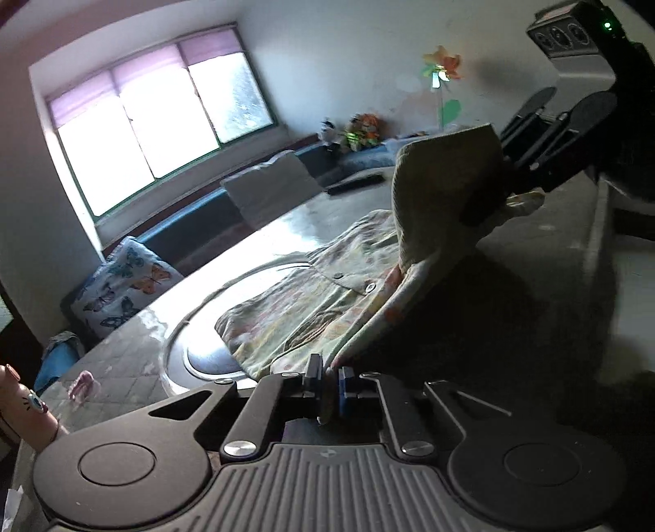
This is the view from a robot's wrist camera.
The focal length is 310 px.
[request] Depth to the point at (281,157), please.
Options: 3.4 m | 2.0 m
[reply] 2.0 m
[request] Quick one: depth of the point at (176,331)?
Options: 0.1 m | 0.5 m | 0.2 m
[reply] 0.5 m
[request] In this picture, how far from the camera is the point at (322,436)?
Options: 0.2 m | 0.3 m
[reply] 0.2 m
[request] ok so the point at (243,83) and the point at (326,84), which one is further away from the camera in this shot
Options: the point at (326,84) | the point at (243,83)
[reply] the point at (243,83)
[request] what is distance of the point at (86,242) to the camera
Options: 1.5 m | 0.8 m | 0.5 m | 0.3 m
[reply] 1.5 m
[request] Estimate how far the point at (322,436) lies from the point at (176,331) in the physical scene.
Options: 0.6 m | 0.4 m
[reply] 0.4 m
